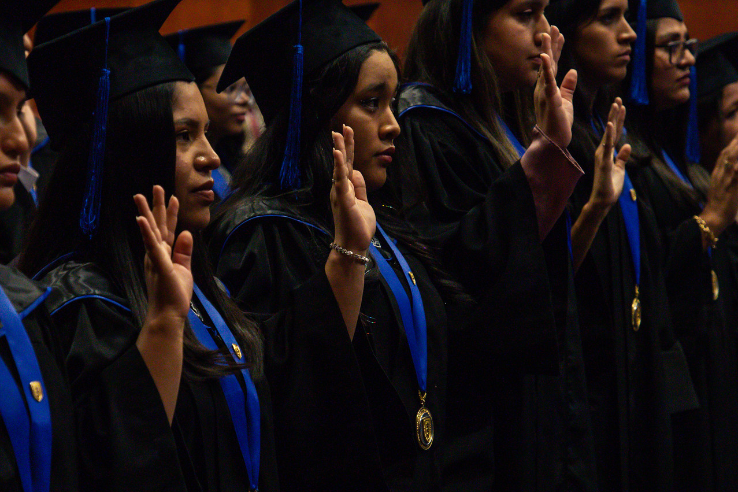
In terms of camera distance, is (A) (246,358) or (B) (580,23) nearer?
(A) (246,358)

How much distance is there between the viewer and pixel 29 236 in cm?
432

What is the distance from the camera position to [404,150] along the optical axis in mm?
5561

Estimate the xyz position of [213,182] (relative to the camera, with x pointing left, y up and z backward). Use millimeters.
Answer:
(308, 126, -4322)

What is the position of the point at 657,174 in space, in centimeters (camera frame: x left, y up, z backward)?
(-101, 25, -773)

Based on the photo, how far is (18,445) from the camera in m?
3.34

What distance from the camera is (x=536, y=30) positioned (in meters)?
5.87

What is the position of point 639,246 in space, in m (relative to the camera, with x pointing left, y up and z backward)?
(-0.81, 0.00, -6.58)

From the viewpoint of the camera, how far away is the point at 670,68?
7746 mm

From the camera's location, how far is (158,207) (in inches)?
150

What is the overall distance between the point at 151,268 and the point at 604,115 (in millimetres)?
3808

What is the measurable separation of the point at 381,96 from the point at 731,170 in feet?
8.39

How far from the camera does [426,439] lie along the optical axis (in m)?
4.76

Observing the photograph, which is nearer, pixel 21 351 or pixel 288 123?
pixel 21 351

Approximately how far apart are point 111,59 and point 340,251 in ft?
1.97

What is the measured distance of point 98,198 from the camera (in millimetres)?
4034

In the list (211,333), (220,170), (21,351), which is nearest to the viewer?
(21,351)

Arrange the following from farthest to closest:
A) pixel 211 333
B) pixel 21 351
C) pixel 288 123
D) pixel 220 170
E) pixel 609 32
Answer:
pixel 220 170 > pixel 609 32 > pixel 288 123 > pixel 211 333 > pixel 21 351

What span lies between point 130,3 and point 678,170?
20.9 feet

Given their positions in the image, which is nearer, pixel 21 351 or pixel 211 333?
pixel 21 351

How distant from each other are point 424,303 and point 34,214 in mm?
1015

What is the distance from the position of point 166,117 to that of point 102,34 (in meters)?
0.20

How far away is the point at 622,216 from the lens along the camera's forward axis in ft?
21.6
